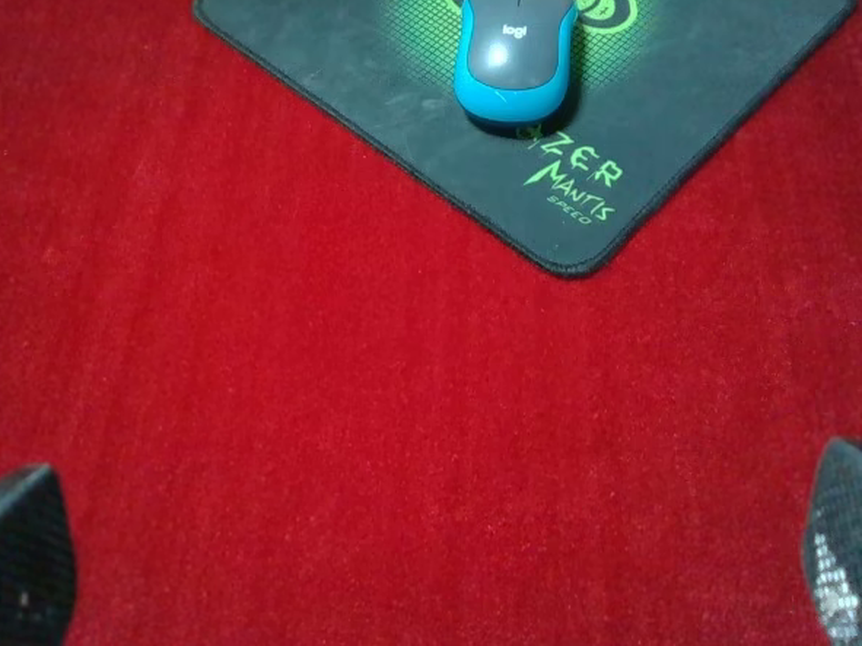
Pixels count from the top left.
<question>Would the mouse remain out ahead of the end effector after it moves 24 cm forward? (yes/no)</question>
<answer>Yes.</answer>
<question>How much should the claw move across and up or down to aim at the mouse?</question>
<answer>Right by 5.1 cm and up by 2.2 cm.</answer>
